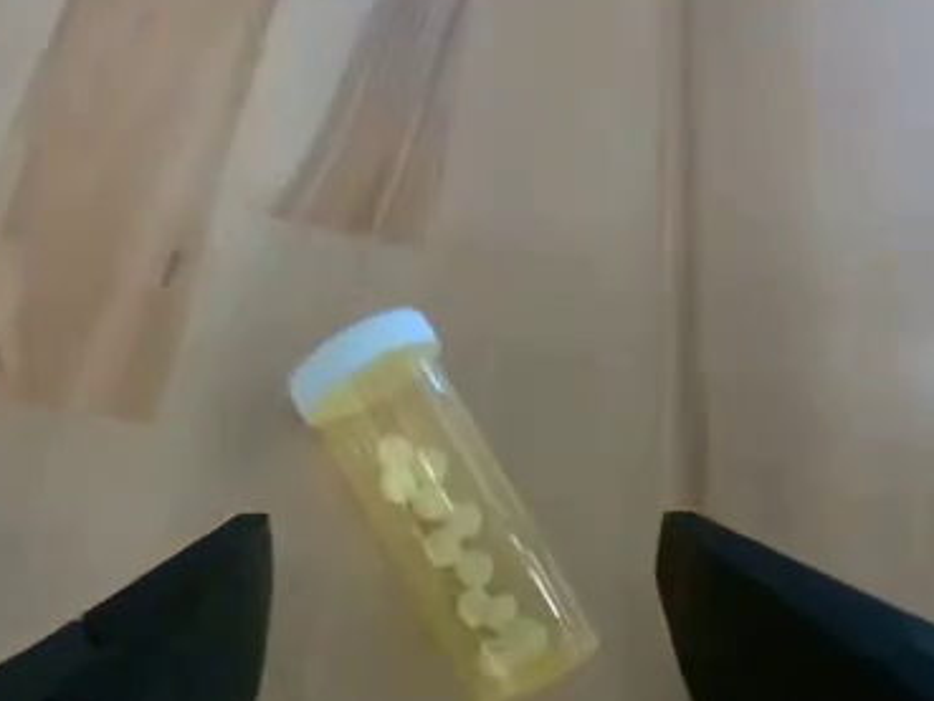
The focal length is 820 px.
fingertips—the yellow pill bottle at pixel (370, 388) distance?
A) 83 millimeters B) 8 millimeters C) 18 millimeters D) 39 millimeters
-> D
